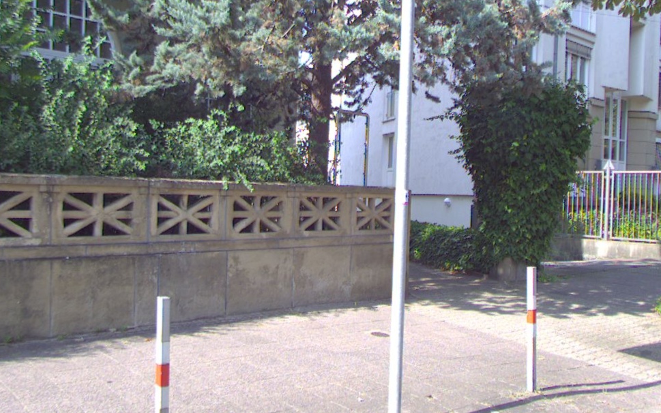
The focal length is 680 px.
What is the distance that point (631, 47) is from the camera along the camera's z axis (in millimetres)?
28308

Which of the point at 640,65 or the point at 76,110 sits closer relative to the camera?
the point at 76,110

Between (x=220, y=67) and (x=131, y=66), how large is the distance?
1525 millimetres

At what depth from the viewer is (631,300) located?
947cm

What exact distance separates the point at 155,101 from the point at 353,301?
3748 mm

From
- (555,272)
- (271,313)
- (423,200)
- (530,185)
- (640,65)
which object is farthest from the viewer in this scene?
(640,65)

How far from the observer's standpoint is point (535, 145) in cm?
1031

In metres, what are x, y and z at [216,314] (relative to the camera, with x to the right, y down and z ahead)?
(-1.18, 1.07, 6.94)

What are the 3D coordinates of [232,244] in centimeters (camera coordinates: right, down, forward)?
(-104, 38, 709)

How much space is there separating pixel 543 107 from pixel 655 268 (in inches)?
191

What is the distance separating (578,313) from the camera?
8418mm

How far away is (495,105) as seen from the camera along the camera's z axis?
35.0 feet

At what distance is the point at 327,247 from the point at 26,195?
3541 millimetres

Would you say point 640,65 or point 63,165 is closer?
point 63,165

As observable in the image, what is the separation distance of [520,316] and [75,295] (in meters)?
4.99

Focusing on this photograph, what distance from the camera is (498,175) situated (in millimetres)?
10812

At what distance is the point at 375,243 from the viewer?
864 centimetres

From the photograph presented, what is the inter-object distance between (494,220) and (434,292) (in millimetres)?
2070

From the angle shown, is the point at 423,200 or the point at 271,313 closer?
the point at 271,313

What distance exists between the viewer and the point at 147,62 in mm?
8141

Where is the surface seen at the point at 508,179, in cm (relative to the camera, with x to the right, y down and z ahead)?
(275, -40, 1062)

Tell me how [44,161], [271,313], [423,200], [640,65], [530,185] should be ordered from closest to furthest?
[44,161], [271,313], [530,185], [423,200], [640,65]

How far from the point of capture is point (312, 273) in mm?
7898
